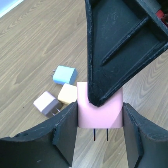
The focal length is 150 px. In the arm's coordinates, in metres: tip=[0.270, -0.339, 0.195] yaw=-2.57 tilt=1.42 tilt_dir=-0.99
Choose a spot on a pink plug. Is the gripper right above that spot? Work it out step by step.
Pink plug: pixel (100, 110)
Going straight down, the gripper lands at: (100, 105)
Error right in the image ≈ 0.001 m
Error up in the image ≈ -0.010 m
Image right, in the arm's axes = (cos(yaw), sin(yaw)) = (cos(-2.57), sin(-2.57)) = (-0.841, -0.541)
Image up, in the arm's axes = (-sin(yaw), cos(yaw)) = (0.541, -0.841)
Move = error right × image right + error up × image up = 0.001 × (-0.841, -0.541) + (-0.010) × (0.541, -0.841) = (-0.006, 0.008) m
New position = tip + move = (0.270, -0.339) + (-0.006, 0.008) = (0.264, -0.331) m
Length of the move = √((-0.006)² + 0.008²) = 0.010 m
Lined up (within 0.02 m)? 0.010 < 0.02, so yes
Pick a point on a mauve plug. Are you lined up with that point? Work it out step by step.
Mauve plug: pixel (46, 103)
Going straight down, the gripper lands at: (100, 105)
Error right in the image ≈ -0.128 m
Error up in the image ≈ 0.071 m
Image right, in the arm's axes = (cos(yaw), sin(yaw)) = (cos(-2.57), sin(-2.57)) = (-0.841, -0.541)
Image up, in the arm's axes = (-sin(yaw), cos(yaw)) = (0.541, -0.841)
Move = error right × image right + error up × image up = -0.128 × (-0.841, -0.541) + 0.071 × (0.541, -0.841) = (0.146, 0.010) m
New position = tip + move = (0.270, -0.339) + (0.146, 0.010) = (0.416, -0.329) m
Length of the move = √(0.146² + 0.010²) = 0.146 m
Lined up (within 0.02 m)? 0.146 ≥ 0.02, so no
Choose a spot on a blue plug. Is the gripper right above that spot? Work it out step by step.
Blue plug: pixel (65, 74)
Going straight down, the gripper lands at: (100, 105)
Error right in the image ≈ -0.097 m
Error up in the image ≈ 0.141 m
Image right, in the arm's axes = (cos(yaw), sin(yaw)) = (cos(-2.57), sin(-2.57)) = (-0.841, -0.541)
Image up, in the arm's axes = (-sin(yaw), cos(yaw)) = (0.541, -0.841)
Move = error right × image right + error up × image up = -0.097 × (-0.841, -0.541) + 0.141 × (0.541, -0.841) = (0.158, -0.066) m
New position = tip + move = (0.270, -0.339) + (0.158, -0.066) = (0.428, -0.405) m
Length of the move = √(0.158² + (-0.066)²) = 0.171 m
Lined up (within 0.02 m)? 0.171 ≥ 0.02, so no
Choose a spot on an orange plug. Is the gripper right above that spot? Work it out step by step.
Orange plug: pixel (67, 94)
Going straight down, the gripper lands at: (100, 105)
Error right in the image ≈ -0.086 m
Error up in the image ≈ 0.092 m
Image right, in the arm's axes = (cos(yaw), sin(yaw)) = (cos(-2.57), sin(-2.57)) = (-0.841, -0.541)
Image up, in the arm's axes = (-sin(yaw), cos(yaw)) = (0.541, -0.841)
Move = error right × image right + error up × image up = -0.086 × (-0.841, -0.541) + 0.092 × (0.541, -0.841) = (0.122, -0.031) m
New position = tip + move = (0.270, -0.339) + (0.122, -0.031) = (0.392, -0.370) m
Length of the move = √(0.122² + (-0.031)²) = 0.126 m
Lined up (within 0.02 m)? 0.126 ≥ 0.02, so no
